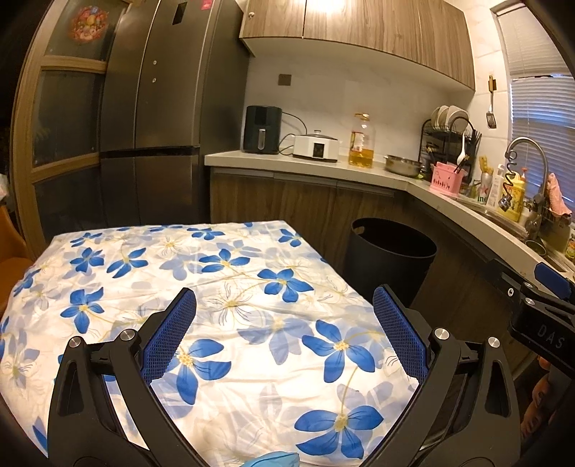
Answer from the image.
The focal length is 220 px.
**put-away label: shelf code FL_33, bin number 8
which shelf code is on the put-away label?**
the shelf code is FL_33.

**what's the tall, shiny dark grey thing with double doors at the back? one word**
refrigerator

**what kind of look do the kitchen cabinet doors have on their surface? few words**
brown wood grain

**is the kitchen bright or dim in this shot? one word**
bright

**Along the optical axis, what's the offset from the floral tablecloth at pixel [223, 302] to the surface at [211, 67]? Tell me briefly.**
The surface at [211, 67] is 460 mm farther back.

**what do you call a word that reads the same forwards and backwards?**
it's called a palindrome.

